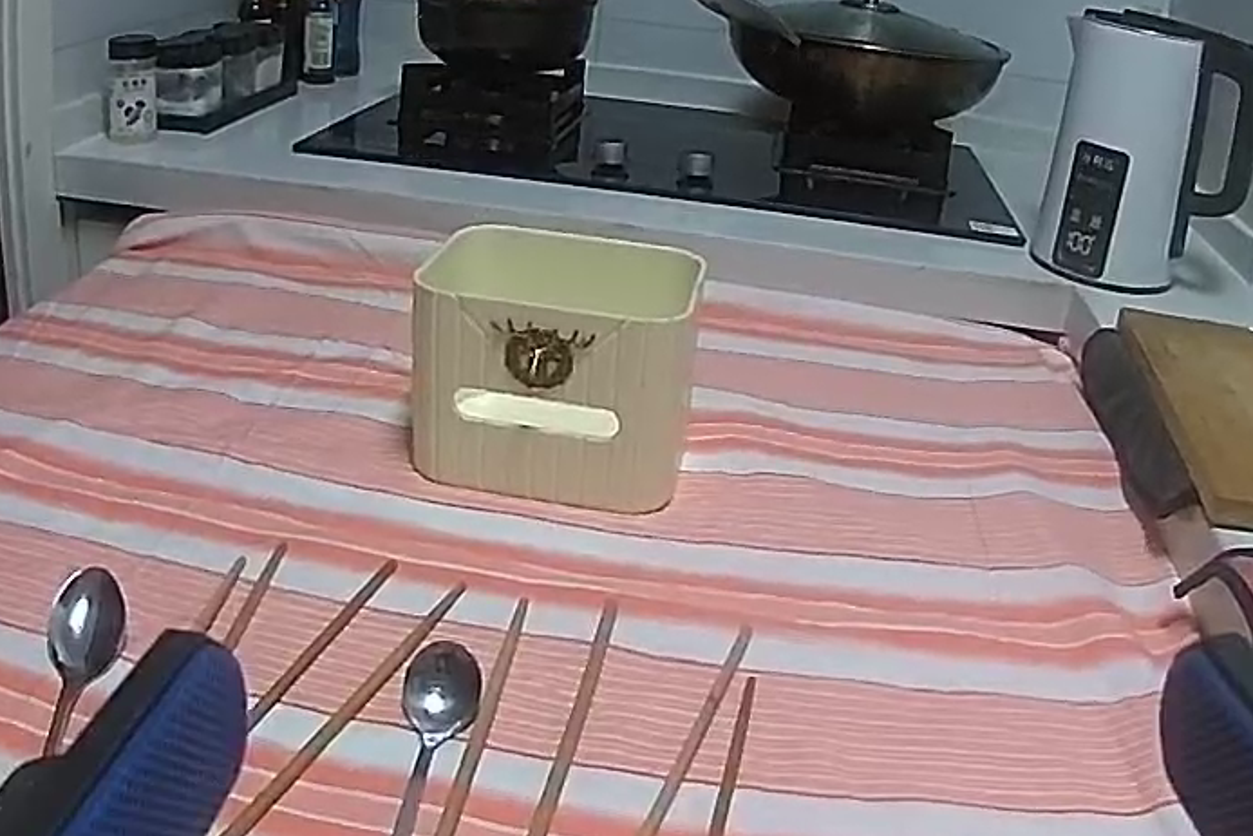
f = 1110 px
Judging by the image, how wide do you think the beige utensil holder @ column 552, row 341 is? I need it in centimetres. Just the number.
16.0

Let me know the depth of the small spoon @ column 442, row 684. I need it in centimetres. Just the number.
45.6

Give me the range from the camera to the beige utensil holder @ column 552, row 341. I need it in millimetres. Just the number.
608

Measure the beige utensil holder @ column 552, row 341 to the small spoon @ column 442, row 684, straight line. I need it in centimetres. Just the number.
21.3

